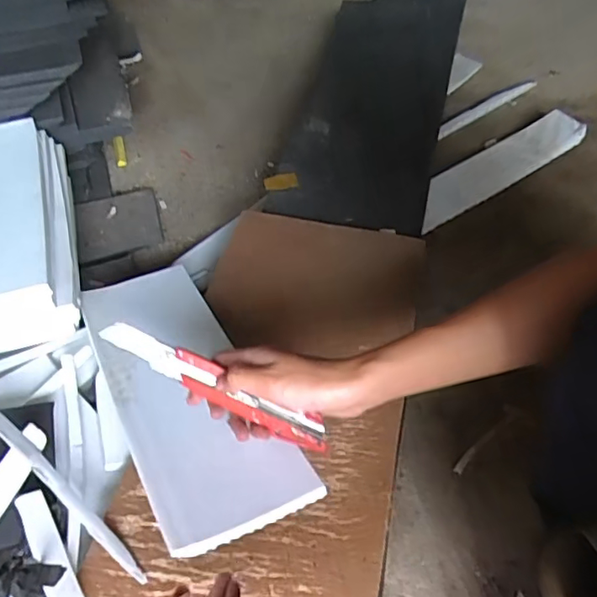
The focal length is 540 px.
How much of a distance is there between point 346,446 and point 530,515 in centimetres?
20.2

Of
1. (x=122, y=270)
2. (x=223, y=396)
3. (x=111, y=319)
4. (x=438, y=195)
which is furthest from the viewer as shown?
(x=438, y=195)

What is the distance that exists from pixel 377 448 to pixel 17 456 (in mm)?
300

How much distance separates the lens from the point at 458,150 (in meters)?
0.877

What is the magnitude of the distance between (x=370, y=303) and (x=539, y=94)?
2.332 feet

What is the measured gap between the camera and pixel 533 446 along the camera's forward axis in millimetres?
562

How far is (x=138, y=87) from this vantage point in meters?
1.005

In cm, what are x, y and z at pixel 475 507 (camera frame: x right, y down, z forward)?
(17.3, 20.4, 53.1)

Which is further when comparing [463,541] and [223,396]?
[463,541]

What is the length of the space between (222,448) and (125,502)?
10.3 cm

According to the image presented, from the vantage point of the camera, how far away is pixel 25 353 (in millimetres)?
546

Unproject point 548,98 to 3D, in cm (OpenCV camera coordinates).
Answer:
(47.2, -37.7, 102.4)

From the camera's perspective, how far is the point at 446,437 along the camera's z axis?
56.9 centimetres

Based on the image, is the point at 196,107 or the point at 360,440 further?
the point at 196,107

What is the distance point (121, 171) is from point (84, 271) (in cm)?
23.4

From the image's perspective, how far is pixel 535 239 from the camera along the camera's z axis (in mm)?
750

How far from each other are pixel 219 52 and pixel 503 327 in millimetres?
1085

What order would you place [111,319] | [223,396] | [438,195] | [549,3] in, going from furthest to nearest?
1. [549,3]
2. [438,195]
3. [111,319]
4. [223,396]

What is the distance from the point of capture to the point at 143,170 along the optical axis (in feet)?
2.747

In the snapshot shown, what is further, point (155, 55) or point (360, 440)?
point (155, 55)

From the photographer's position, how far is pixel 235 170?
0.817 metres

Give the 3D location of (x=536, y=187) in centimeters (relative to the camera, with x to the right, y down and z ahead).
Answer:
(37.1, -17.2, 84.6)

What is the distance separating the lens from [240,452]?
418 mm
